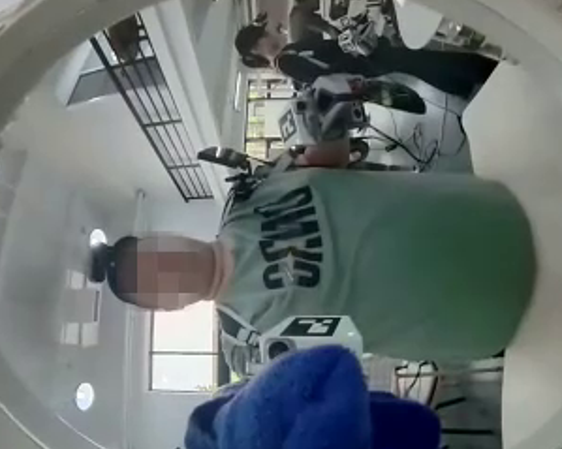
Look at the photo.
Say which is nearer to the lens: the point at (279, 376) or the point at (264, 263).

The point at (279, 376)

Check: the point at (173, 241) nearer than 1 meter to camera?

Yep

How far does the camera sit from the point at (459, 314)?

About 0.465 meters

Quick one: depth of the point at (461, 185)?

About 0.559 meters

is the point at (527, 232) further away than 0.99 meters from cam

Nope

